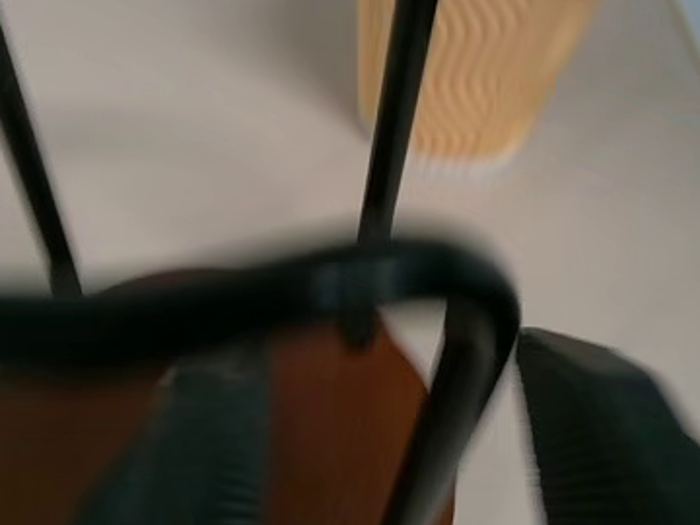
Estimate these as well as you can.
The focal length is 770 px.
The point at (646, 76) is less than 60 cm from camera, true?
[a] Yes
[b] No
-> a
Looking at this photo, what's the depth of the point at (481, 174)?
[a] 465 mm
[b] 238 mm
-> b
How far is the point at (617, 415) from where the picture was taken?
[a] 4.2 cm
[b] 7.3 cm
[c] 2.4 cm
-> b
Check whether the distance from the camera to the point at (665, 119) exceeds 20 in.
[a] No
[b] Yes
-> a
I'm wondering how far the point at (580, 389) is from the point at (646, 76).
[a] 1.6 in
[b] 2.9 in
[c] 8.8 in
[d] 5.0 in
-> c
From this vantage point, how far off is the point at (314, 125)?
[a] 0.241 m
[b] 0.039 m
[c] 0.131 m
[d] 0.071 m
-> a
